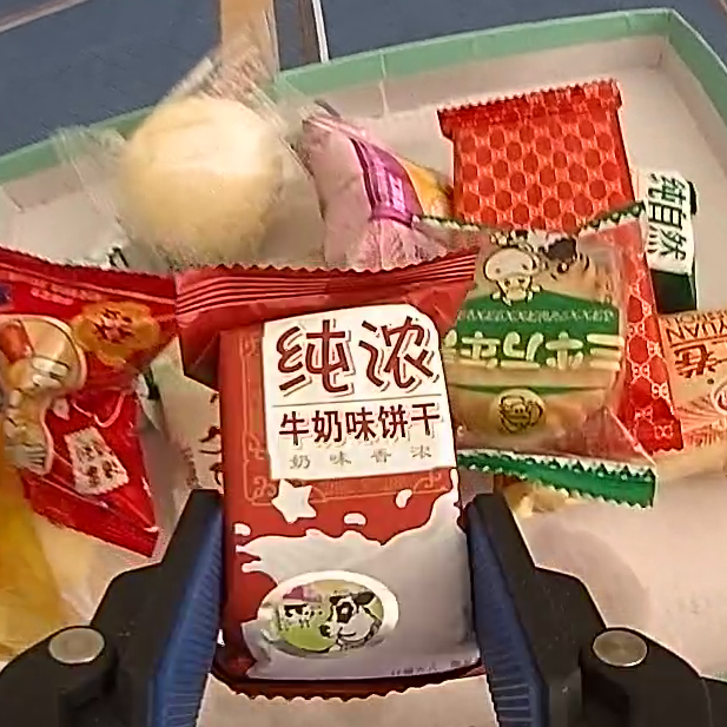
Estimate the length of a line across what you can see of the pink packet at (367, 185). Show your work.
Actual size ≈ 2.9 cm
Edges: (318, 198), (412, 175)
Size in the image = √((412 − 318)² + (198 − 175)²) = 97 px
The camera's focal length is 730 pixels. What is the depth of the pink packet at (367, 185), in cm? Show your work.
Depth = focal length × actual size / size in the image = 730 × 2.9 / 97 = 21.8 cm
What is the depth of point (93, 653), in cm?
7.3
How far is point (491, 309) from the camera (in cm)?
17.1
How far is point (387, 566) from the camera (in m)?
0.104
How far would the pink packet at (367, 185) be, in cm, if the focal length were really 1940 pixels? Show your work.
Depth = focal length × actual size / size in the image = 1940 × 2.9 / 97 = 58.0 cm
